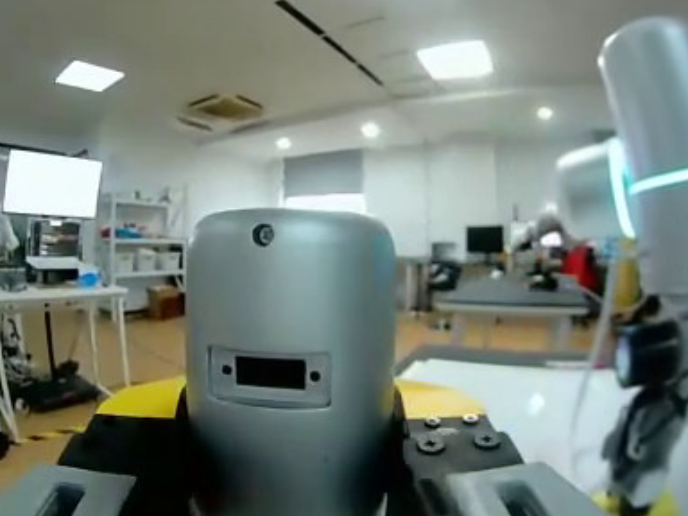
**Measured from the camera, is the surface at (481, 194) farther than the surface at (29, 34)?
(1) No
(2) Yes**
2

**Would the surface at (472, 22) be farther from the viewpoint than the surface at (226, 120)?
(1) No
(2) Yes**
1

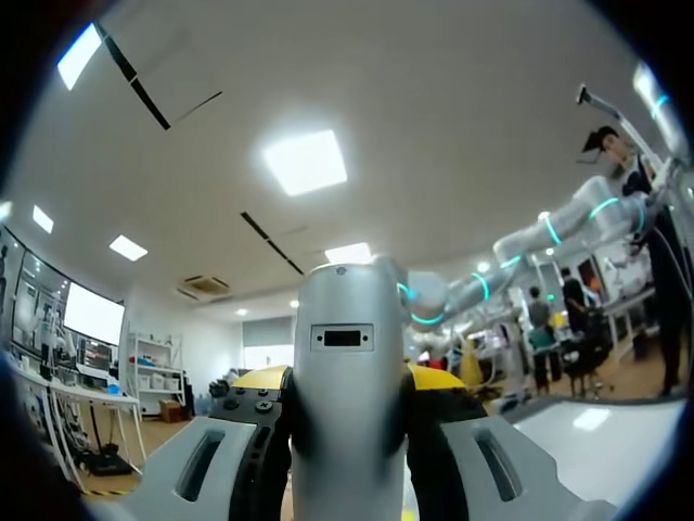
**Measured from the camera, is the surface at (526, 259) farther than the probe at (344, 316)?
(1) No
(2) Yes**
2

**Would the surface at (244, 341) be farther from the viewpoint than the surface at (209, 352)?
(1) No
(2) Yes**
2

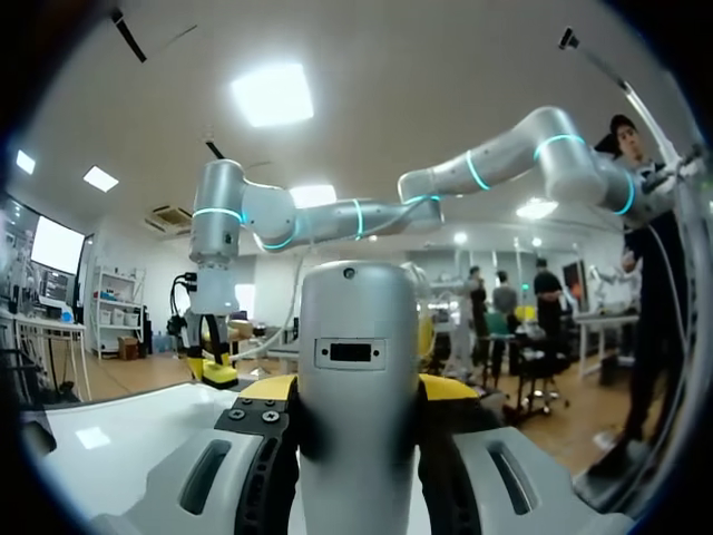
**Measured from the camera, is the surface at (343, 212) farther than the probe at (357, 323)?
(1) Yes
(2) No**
1

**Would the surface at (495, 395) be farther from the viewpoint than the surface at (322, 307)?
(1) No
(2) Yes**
2

